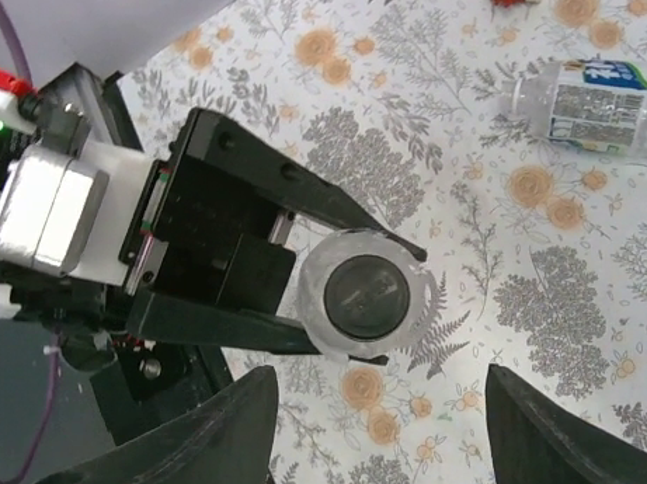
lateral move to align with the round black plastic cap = 0.6 centimeters left
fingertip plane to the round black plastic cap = 4.2 centimeters
